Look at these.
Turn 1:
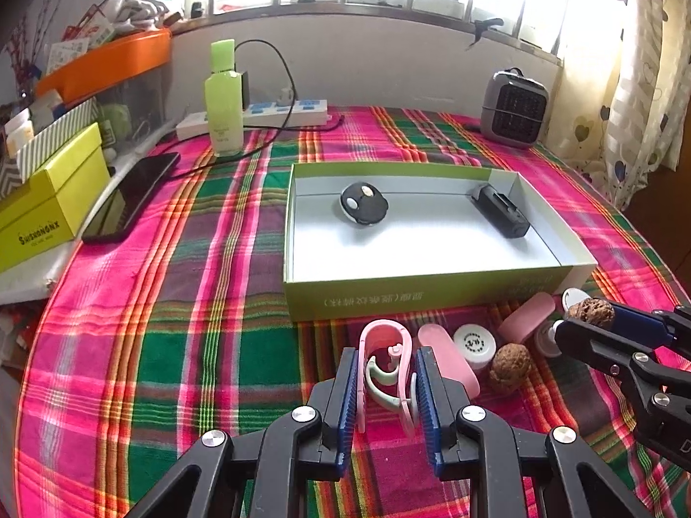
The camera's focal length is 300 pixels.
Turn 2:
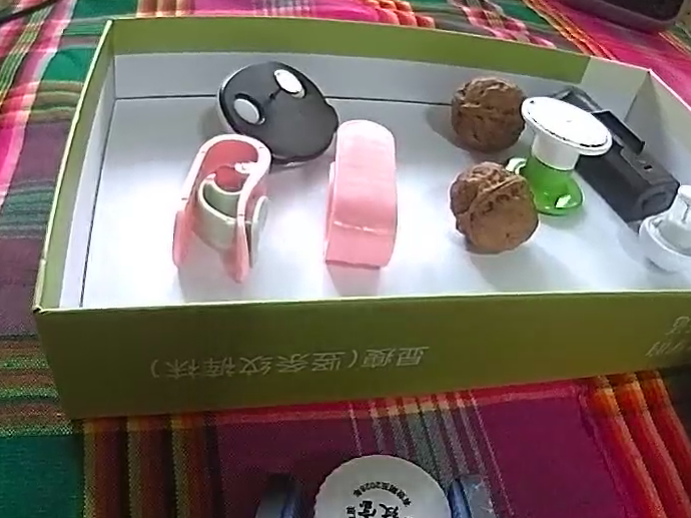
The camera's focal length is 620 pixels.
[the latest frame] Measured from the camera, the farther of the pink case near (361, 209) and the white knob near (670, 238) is the white knob.
